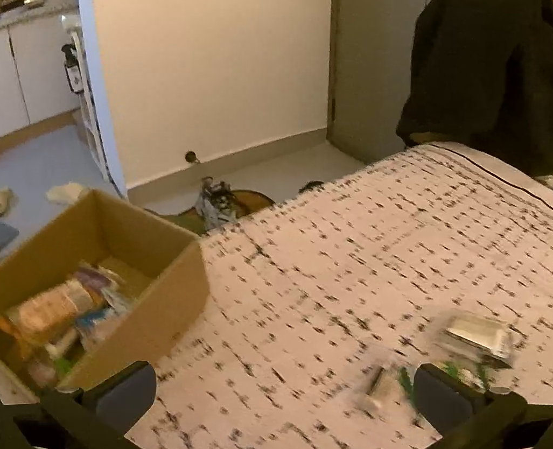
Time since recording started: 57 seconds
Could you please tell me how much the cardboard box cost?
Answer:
I'm sorry, but the photo can't show what the box cost.
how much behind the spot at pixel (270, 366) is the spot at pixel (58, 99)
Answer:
1.725 m
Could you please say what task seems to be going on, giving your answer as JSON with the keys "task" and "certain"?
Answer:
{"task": "picking up small items from the cloth, possibly to put them in the box", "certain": false}
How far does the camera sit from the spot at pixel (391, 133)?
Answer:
1.457 m
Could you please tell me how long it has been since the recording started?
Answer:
It has been 57 seconds since the recording started.
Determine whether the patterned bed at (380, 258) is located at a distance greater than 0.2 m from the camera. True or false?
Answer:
true
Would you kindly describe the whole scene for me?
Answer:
The view is of an indoor room with a large surface covered in pale cloth with a dark pattern. An open cardboard box holding assorted items is on the left, and a few small items lie on the cloth near two dark gripper fingers. A pale wall and a tiled floor are visible in the background.
